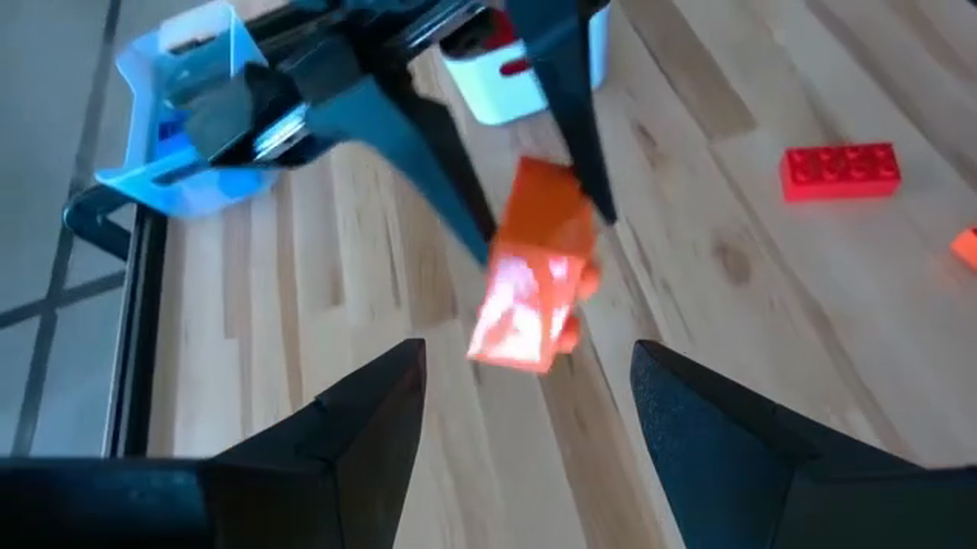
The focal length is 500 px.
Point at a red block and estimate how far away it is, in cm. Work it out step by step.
Position in the image: (852, 170)
Opposite edges: (838, 147), (842, 199)
Span in the image = sqrt((842 - 838)^2 + (199 - 147)^2) = 52 px
Actual span: about 3.5 cm
Depth = focal length * actual span / span in the image = 500 * 3.5 / 52 = 33.7 cm
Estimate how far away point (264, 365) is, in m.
0.394
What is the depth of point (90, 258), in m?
1.795
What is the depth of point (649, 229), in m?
0.360
